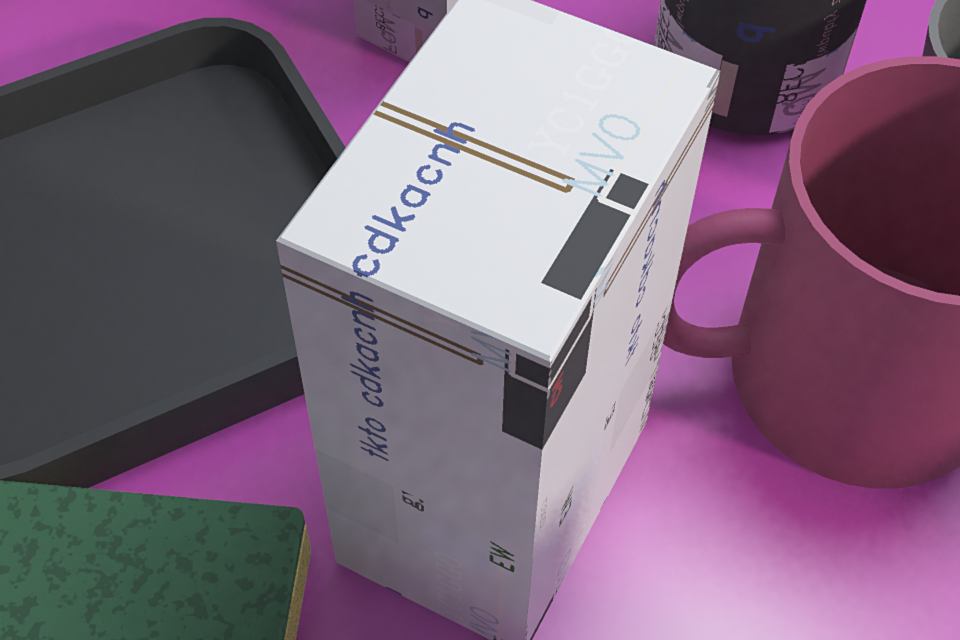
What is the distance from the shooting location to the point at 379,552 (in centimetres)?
41.6

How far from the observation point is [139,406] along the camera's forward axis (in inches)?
18.43

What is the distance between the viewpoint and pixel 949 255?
1.569ft

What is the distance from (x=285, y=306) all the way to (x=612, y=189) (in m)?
0.21

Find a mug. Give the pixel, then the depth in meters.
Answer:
(830, 315), 0.398 meters

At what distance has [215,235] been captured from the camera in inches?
19.95

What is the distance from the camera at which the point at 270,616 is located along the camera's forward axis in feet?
1.32

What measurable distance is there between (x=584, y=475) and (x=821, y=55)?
0.20m

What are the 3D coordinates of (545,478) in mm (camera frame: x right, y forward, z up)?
(15, 336, -37)

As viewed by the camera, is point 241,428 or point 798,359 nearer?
point 798,359

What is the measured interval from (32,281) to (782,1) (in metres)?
0.27

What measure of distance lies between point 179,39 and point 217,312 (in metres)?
0.12

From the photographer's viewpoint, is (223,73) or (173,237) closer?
(173,237)

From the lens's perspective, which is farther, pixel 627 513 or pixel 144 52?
pixel 144 52

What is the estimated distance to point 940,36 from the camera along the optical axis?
47.8cm

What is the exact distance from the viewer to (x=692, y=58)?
513 millimetres

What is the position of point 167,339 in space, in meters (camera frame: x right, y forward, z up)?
(-0.105, 0.482, -0.007)

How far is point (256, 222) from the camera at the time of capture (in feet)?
1.67
